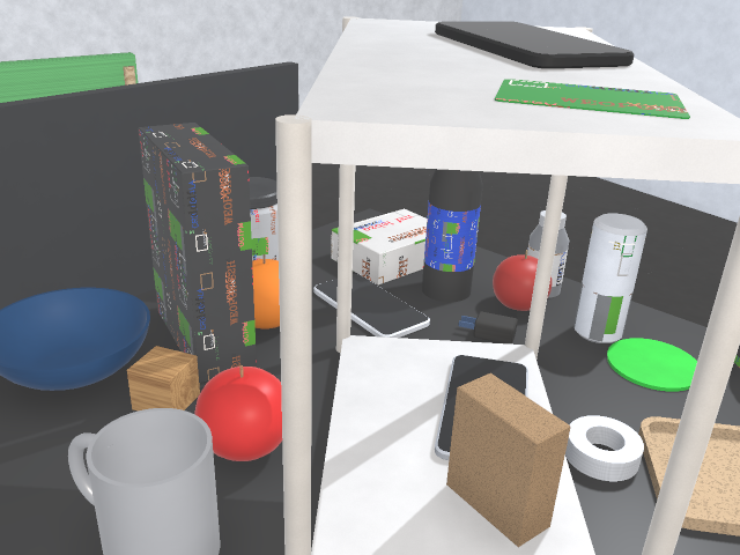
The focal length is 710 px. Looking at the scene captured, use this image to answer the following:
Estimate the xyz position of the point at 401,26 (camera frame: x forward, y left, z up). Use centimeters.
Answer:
(56.0, -2.5, 19.8)

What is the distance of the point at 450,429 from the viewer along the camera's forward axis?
0.590 metres

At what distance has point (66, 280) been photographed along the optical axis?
3.105ft

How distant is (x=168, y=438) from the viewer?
0.499 metres

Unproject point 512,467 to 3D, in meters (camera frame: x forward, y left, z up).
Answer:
(0.474, -0.095, -0.127)

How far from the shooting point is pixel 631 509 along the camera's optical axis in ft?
1.810

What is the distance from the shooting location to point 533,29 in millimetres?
506

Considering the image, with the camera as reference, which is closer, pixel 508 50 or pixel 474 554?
pixel 508 50

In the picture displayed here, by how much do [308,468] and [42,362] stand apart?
0.440 metres

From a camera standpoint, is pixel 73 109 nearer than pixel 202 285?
No

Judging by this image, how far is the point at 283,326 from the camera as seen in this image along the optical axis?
0.322 meters

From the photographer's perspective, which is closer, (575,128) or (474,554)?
(575,128)

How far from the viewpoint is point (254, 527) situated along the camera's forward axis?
520 millimetres

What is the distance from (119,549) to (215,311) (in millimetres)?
249

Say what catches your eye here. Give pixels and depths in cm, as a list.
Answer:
- bottle [451, 234]: 80.5 cm
- block [163, 379]: 60.9 cm
- can [609, 276]: 73.3 cm

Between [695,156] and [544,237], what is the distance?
0.388 m

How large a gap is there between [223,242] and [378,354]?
0.623 ft

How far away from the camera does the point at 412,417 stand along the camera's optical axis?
0.615m
